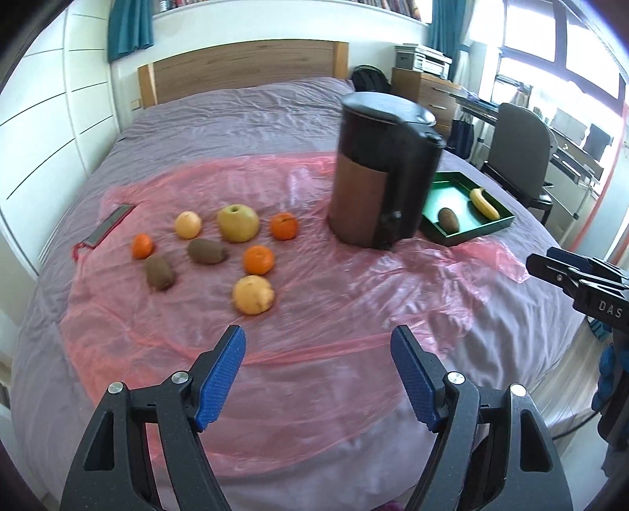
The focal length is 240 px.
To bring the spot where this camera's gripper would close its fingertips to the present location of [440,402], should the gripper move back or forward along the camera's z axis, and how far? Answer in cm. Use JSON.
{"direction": "back", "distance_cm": 6.8}

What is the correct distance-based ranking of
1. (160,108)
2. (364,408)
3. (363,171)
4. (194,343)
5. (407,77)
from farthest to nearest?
1. (407,77)
2. (160,108)
3. (363,171)
4. (194,343)
5. (364,408)

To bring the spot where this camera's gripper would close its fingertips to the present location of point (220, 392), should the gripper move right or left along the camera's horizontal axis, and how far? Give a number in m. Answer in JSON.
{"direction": "left", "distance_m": 0.036}

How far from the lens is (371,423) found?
20.6 centimetres

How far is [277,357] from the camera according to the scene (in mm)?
257

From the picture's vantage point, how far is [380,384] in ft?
0.768

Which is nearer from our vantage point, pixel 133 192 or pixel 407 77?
pixel 133 192

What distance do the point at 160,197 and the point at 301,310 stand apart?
421mm

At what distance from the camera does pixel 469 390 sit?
0.201ft

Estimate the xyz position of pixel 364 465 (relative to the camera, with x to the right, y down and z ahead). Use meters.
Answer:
(0.049, 0.199, 0.176)

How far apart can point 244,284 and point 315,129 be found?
0.746 m

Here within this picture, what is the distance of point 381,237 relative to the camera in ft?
1.236

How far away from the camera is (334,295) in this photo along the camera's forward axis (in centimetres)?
31.7

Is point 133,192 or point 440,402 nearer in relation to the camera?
point 440,402

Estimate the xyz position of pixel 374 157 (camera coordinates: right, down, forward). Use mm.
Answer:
(75, -136, 276)

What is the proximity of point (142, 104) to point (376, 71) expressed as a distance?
1814mm

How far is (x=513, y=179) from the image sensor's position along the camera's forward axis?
3.021ft

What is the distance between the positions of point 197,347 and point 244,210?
0.754 feet

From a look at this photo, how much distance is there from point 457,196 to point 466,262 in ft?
0.876

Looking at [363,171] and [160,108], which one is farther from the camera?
[160,108]

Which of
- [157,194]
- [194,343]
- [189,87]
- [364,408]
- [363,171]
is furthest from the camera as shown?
[189,87]

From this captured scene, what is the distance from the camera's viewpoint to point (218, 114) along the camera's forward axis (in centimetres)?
100.3

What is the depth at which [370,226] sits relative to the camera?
0.369 meters

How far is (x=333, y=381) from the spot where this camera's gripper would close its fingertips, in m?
0.138

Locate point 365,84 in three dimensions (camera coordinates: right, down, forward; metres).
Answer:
(0.374, -1.364, 1.415)

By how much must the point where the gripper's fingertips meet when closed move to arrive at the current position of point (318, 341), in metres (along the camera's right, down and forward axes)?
(0.004, 0.053, 0.140)

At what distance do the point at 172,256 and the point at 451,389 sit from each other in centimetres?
41.7
